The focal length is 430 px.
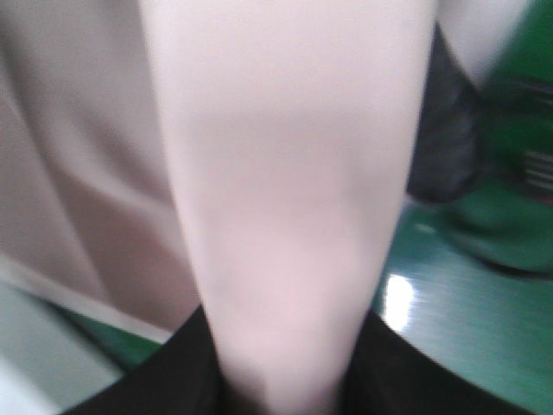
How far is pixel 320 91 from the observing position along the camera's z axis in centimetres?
6.7

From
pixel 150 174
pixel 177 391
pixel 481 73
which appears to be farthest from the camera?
pixel 150 174

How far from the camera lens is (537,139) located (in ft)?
0.449

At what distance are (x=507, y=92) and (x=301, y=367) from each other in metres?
0.108

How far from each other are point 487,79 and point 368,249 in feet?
0.286

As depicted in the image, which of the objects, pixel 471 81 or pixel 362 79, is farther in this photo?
pixel 471 81

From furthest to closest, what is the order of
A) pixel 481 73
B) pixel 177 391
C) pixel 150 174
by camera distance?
1. pixel 150 174
2. pixel 481 73
3. pixel 177 391

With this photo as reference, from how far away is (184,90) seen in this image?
0.068m

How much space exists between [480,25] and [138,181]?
0.499 feet

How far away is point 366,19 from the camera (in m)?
0.065

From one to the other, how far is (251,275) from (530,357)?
139 millimetres

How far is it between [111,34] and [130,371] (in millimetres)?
125

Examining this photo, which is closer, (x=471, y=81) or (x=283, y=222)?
(x=283, y=222)

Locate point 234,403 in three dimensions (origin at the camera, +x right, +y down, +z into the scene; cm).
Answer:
(-0.8, 4.2, 8.6)

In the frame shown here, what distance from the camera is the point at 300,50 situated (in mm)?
65

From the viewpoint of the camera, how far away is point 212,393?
7.2cm

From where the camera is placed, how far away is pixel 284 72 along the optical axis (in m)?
0.066

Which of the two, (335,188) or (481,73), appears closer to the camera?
(335,188)

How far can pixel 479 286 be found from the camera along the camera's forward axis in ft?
0.520

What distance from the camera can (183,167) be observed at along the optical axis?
73mm

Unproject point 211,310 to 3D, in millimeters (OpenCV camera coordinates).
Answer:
(-13, 23, 83)

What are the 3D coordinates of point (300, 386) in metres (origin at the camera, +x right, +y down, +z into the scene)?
(0.005, 0.038, 0.083)
